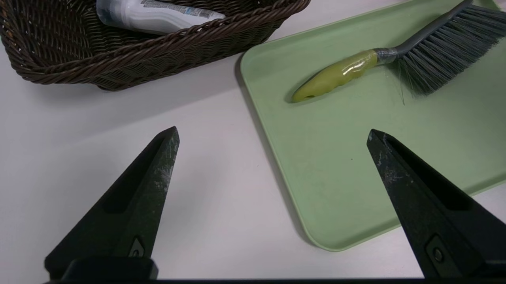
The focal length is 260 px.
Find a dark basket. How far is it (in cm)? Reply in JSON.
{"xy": [65, 49], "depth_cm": 28.6}
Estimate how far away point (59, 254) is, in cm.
6.2
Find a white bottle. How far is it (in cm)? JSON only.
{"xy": [148, 16], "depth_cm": 29.7}
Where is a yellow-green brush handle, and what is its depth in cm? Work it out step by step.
Location: (346, 70)
Opposite edges: (292, 97), (377, 55)
Span in pixels = sqrt((377 - 292)^2 + (97 - 55)^2) = 95 px
True span: about 11.7 cm
Distance from the camera = focal length * true span / span in pixels = 260 * 11.7 / 95 = 32.0 cm
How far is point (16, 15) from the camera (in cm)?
24.5
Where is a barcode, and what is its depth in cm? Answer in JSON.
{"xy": [204, 14], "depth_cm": 29.6}
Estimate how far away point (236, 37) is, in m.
0.289
